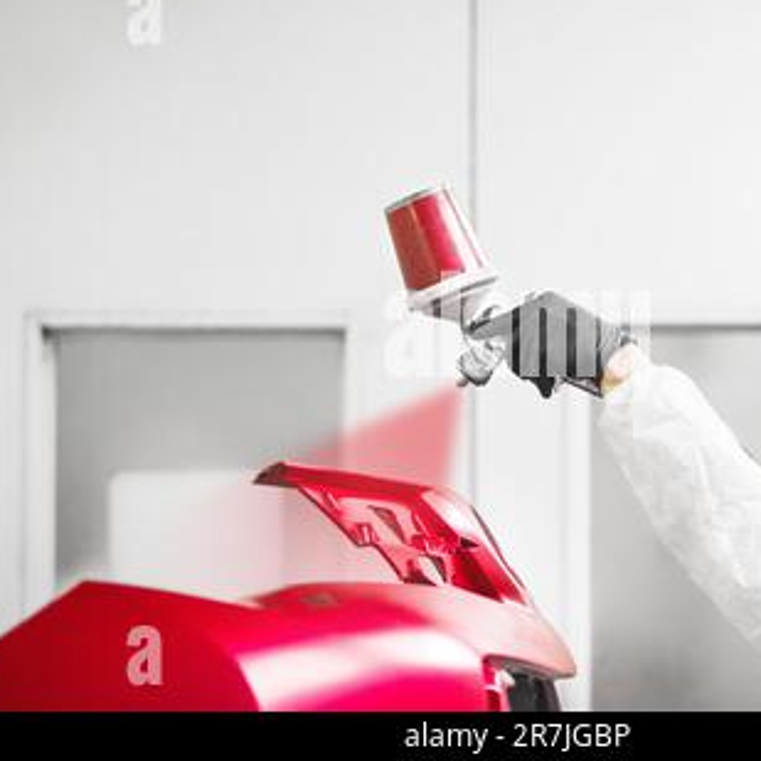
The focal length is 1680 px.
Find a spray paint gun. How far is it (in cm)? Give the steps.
Location: (454, 279)
Endpoints: (402, 198), (545, 395)
Size in pixels = sqrt((545 - 402)^2 + (395 - 198)^2) = 243 px
Physical size: about 27.4 cm
Distance from the camera = focal length * physical size / size in pixels = 1680 * 27.4 / 243 = 189.4 cm
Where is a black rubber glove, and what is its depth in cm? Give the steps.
Location: (555, 341)
Endpoints: (471, 326), (631, 341)
Size in pixels = sqrt((631 - 471)^2 + (341 - 326)^2) = 161 px
Physical size: about 17.6 cm
Distance from the camera = focal length * physical size / size in pixels = 1680 * 17.6 / 161 = 183.7 cm
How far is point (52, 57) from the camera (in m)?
2.112
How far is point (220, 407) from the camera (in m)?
2.127
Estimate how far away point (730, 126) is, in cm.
216.0
